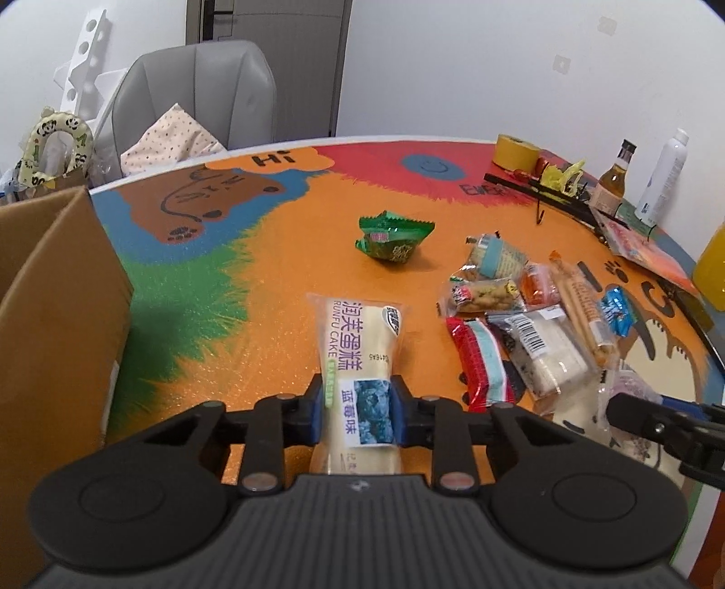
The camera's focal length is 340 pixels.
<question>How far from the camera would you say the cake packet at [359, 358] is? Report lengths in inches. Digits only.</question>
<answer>5.7</answer>
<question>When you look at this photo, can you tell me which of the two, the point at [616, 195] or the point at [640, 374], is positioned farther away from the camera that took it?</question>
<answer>point at [616, 195]</answer>
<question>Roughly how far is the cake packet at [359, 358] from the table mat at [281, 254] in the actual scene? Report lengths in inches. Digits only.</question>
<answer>5.9</answer>
